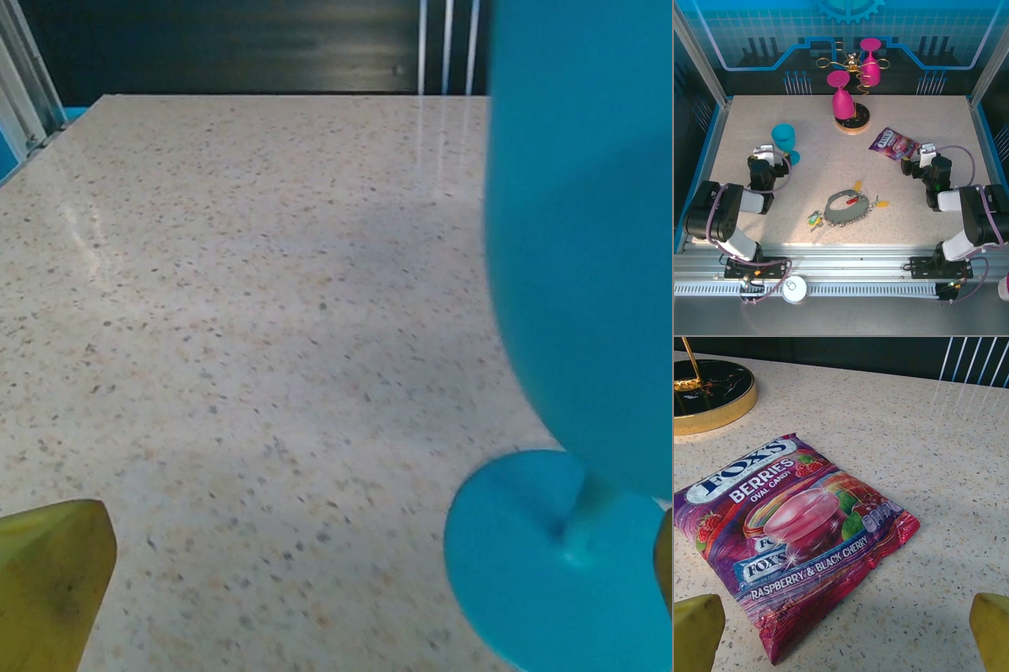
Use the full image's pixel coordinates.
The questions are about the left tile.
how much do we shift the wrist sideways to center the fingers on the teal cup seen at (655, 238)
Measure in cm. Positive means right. 2.7
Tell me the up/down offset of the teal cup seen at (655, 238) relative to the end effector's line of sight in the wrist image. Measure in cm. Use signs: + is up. 5.7
